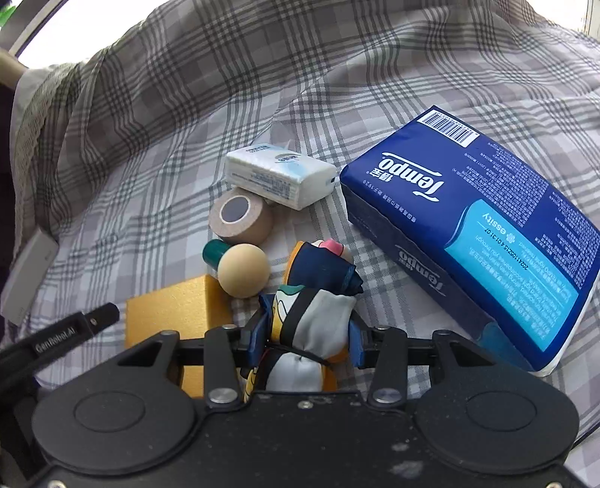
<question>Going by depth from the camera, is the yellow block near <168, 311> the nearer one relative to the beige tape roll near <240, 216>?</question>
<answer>Yes.</answer>
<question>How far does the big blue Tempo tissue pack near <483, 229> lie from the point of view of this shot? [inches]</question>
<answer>Maybe 4.7 in.</answer>
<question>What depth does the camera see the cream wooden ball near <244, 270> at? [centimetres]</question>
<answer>Close to 18.0 cm.</answer>
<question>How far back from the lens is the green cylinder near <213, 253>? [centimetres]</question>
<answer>20.8 cm, roughly.</answer>
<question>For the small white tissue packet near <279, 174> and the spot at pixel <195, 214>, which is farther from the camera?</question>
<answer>The more distant is the spot at pixel <195, 214>.</answer>
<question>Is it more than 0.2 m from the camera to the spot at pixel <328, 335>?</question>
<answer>No.</answer>
